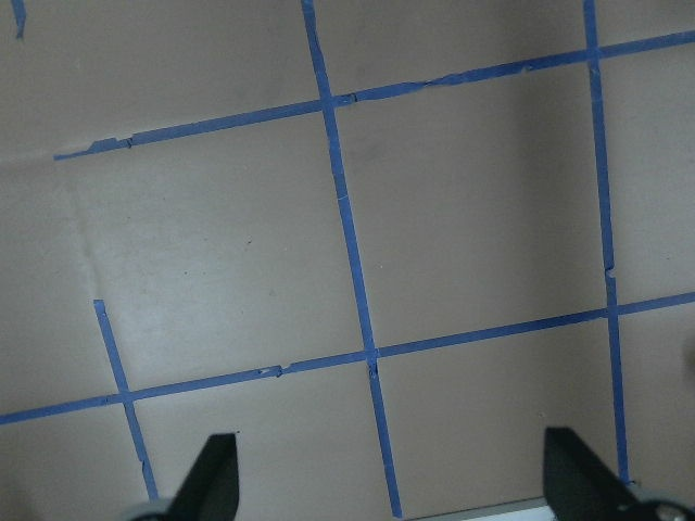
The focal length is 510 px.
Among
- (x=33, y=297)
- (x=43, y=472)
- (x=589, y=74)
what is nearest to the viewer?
(x=589, y=74)

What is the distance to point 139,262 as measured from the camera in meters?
0.475

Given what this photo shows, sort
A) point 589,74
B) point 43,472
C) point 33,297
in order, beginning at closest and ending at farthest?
1. point 589,74
2. point 33,297
3. point 43,472

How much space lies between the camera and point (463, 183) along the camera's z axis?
0.465 metres

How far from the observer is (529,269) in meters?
0.483

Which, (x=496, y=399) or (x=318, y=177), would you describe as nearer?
(x=318, y=177)

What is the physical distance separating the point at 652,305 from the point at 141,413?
1.689ft

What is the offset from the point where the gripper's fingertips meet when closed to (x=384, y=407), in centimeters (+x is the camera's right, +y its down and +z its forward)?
(2.4, 9.1, 34.9)

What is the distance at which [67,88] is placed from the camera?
44.3 cm

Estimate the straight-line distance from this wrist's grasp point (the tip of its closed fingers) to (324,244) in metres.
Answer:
0.325

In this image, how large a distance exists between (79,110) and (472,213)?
1.201 feet

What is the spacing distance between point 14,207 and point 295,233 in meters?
0.259

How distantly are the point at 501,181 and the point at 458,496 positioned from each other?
0.329 meters

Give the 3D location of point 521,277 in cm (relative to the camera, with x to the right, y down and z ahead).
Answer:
(16.5, 1.6, 48.4)

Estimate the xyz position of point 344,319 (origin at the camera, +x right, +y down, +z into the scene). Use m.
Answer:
(-0.005, 0.057, 0.490)

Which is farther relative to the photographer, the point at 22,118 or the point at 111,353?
the point at 111,353

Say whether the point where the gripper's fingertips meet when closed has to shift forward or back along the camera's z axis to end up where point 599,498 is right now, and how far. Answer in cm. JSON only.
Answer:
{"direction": "back", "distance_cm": 4.8}

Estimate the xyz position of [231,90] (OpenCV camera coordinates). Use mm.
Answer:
(-104, -150, 445)

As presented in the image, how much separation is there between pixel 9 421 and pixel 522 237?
540mm

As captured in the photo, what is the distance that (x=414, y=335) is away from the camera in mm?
494

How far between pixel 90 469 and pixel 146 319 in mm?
176

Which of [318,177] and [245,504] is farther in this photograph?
[245,504]

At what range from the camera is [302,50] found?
1.442 ft

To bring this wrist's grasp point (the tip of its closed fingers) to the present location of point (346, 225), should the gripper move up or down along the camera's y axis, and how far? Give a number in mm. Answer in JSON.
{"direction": "up", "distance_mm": 91}

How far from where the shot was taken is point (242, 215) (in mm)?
468

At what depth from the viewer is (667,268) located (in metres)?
0.484

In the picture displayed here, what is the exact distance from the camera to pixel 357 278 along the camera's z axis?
482 millimetres
